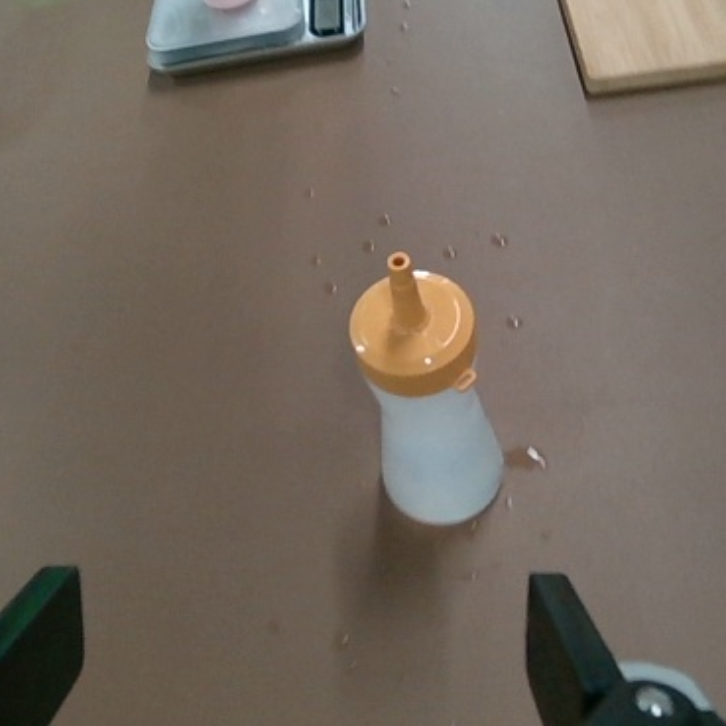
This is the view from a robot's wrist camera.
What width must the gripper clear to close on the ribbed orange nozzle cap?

47 mm.

